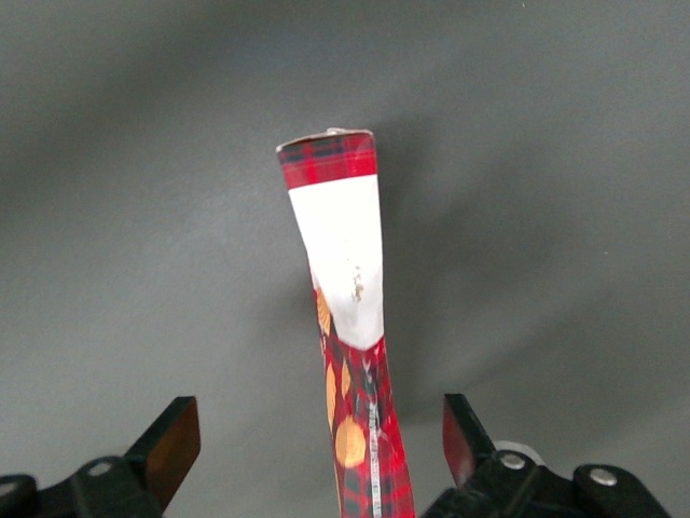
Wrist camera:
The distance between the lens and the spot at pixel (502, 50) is 259 mm.
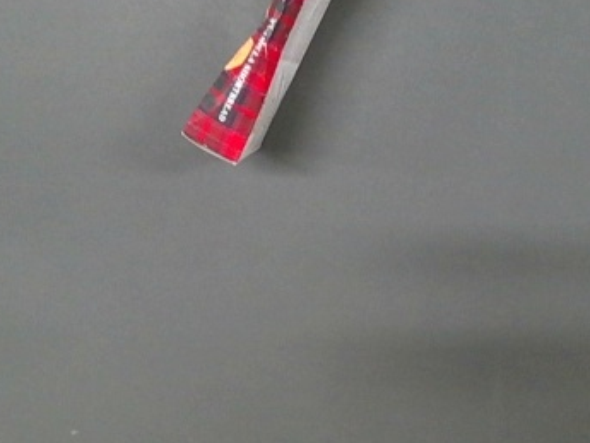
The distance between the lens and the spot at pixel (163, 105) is 538 mm.
